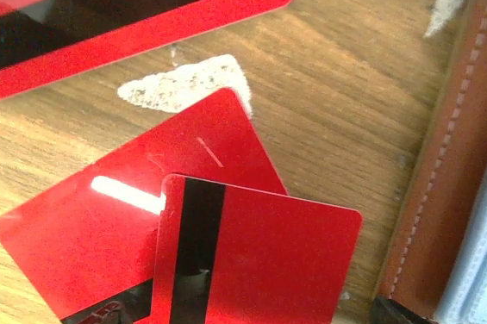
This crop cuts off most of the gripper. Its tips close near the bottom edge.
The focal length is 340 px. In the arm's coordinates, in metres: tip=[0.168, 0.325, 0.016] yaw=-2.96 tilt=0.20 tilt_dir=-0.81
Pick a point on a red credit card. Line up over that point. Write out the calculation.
Red credit card: pixel (252, 263)
Going straight down, the gripper lands at: (254, 309)
Gap right in the image ≈ 0.000 m
Gap up in the image ≈ 0.015 m
Image right, in the arm's axes = (cos(yaw), sin(yaw)) = (cos(-2.96), sin(-2.96)) = (-0.984, -0.181)
Image up, in the arm's axes = (-sin(yaw), cos(yaw)) = (0.181, -0.984)
Move = gap right * image right + gap up * image up = 0.000 * (-0.984, -0.181) + 0.015 * (0.181, -0.984) = (0.003, -0.015) m
Goal = tip + move = (0.168, 0.325) + (0.003, -0.015) = (0.171, 0.310) m
Distance to move = sqrt(0.003^2 + (-0.015)^2) = 0.015 m
Lined up to begin with (within 0.02 m)? 0.015 < 0.02, so yes
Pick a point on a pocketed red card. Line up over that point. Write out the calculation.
Pocketed red card: pixel (34, 41)
Going straight down, the gripper lands at: (254, 309)
Gap right in the image ≈ -0.053 m
Gap up in the image ≈ 0.075 m
Image right, in the arm's axes = (cos(yaw), sin(yaw)) = (cos(-2.96), sin(-2.96)) = (-0.984, -0.181)
Image up, in the arm's axes = (-sin(yaw), cos(yaw)) = (0.181, -0.984)
Move = gap right * image right + gap up * image up = -0.053 * (-0.984, -0.181) + 0.075 * (0.181, -0.984) = (0.066, -0.064) m
Goal = tip + move = (0.168, 0.325) + (0.066, -0.064) = (0.234, 0.261) m
Distance to move = sqrt(0.066^2 + (-0.064)^2) = 0.092 m
Lined up to begin with (within 0.02 m)? 0.092 >= 0.02, so no
